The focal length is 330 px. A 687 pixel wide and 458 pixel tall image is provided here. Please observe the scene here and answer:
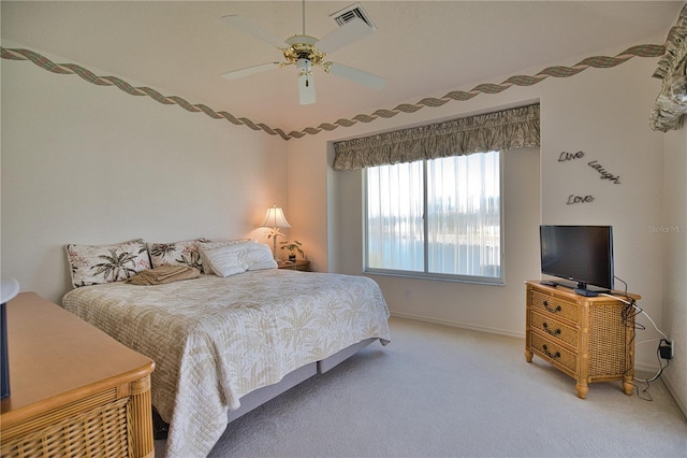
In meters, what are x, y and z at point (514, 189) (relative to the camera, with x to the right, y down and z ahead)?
(1.77, -0.41, 3.36)

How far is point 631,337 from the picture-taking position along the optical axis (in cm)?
215

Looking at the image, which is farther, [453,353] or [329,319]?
[453,353]

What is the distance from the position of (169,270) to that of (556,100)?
12.4ft

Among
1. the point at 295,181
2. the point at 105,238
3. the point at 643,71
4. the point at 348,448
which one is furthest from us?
the point at 295,181

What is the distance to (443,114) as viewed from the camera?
3.54 m

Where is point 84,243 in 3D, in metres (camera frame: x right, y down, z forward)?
(-2.35, 0.13, 2.94)

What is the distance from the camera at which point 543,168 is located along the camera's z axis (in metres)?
2.97

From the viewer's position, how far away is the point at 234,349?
1.74 meters

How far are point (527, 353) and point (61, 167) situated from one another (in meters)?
4.30

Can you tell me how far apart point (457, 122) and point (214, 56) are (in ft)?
8.29

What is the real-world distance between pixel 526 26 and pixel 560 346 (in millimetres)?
2360

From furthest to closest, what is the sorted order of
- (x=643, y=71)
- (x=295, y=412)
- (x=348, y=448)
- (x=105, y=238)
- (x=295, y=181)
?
(x=295, y=181)
(x=105, y=238)
(x=643, y=71)
(x=295, y=412)
(x=348, y=448)

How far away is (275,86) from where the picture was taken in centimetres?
344

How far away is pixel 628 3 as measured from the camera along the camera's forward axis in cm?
214

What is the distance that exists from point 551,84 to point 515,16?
0.94 m

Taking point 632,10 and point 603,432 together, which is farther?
point 632,10

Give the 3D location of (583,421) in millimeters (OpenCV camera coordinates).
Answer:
(1405, 1128, 1904)

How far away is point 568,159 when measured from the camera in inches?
112

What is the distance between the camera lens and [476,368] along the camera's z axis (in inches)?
104

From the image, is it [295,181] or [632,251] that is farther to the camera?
[295,181]

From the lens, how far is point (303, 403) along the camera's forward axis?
7.09 feet

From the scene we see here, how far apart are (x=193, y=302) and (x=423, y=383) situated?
5.67ft
